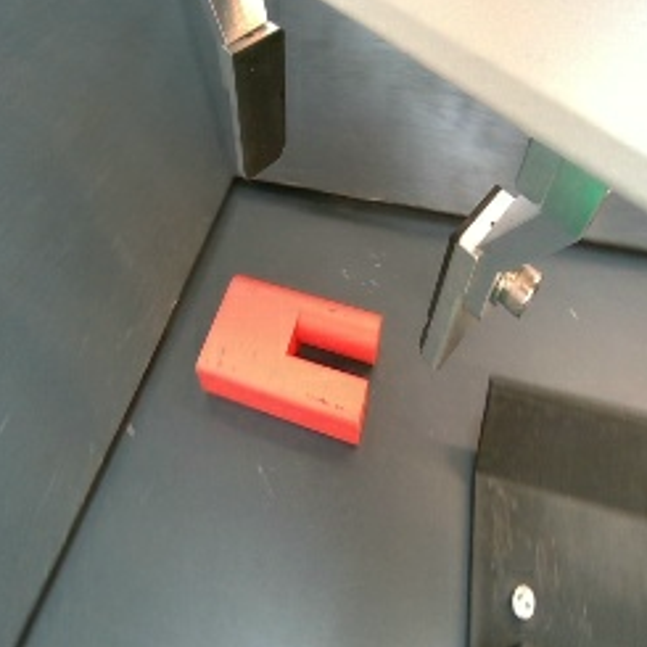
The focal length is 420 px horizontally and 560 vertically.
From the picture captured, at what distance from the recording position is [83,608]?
0.208 metres

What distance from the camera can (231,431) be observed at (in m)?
0.250

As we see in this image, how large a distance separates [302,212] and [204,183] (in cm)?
7.9

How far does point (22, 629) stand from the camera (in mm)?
199

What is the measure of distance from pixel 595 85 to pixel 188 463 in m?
0.235

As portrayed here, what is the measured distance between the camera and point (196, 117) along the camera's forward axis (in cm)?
32.8

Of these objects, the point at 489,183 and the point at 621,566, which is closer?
the point at 621,566

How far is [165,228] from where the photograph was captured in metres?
0.291

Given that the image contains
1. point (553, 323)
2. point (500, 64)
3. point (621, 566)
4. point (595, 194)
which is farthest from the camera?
point (553, 323)

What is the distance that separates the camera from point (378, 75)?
1.022 feet

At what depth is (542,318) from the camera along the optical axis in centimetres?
27.7

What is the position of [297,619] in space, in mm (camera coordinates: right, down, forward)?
(-13, 109, 203)

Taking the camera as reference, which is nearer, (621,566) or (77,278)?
(621,566)

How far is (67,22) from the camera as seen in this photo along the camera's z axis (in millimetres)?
267

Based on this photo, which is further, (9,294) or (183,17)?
(183,17)

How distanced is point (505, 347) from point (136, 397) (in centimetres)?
23.9

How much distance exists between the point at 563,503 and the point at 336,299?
16.1cm

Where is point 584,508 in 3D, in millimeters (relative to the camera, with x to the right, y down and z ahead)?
(134, 71, 214)

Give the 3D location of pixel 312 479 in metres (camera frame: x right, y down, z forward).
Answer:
(-0.006, 0.066, 0.235)

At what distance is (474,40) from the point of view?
6.5 cm

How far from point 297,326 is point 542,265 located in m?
0.181

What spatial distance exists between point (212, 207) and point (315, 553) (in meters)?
0.210

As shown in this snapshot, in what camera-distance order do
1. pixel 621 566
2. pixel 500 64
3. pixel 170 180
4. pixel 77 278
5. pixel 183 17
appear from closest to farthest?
pixel 500 64, pixel 621 566, pixel 77 278, pixel 170 180, pixel 183 17
